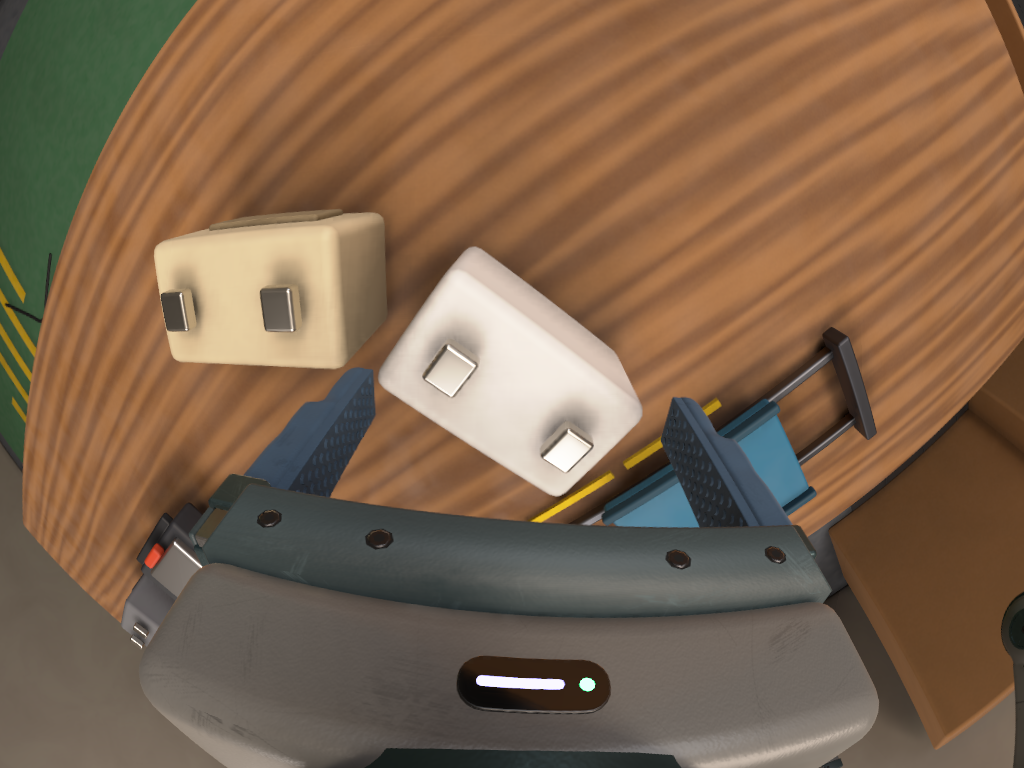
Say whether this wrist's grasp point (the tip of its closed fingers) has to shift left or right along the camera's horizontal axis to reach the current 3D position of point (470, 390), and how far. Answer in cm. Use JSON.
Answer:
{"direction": "left", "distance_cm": 2.0}

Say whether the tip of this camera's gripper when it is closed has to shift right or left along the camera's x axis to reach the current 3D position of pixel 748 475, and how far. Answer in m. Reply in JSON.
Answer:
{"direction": "right", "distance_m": 0.064}

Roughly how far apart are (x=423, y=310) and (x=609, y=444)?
94 millimetres

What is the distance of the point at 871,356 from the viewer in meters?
0.235

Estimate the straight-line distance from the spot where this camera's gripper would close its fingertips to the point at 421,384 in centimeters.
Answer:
4.2

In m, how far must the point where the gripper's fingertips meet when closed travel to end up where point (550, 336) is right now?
0.029

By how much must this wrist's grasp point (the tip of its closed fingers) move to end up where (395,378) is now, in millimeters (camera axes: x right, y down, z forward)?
(-50, -11, 10)

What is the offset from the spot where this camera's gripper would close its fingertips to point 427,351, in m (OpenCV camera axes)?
(-0.036, -0.021, 0.004)

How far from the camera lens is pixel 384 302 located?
22.1 cm

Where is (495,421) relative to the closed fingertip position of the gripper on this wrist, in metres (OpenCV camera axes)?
(-0.010, 0.007, 0.017)

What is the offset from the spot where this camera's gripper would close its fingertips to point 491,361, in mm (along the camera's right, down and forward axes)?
(-12, -17, 6)

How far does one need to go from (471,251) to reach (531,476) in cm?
10.5

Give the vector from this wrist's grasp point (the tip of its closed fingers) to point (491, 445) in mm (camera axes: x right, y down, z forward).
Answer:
(-12, 17, 22)

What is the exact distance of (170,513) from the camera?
31.7 centimetres

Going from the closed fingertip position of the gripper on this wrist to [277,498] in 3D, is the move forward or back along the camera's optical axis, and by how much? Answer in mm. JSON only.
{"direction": "back", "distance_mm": 91}

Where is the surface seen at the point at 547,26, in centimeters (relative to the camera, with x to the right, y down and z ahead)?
(1.7, -17.3, 16.7)

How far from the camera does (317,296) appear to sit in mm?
159

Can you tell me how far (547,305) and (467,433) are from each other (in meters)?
0.072

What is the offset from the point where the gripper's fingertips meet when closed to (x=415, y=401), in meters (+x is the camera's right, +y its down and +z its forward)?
(-0.043, -0.001, 0.014)

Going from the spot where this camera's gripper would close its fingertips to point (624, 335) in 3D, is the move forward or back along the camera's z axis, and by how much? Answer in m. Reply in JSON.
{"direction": "forward", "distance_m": 0.073}
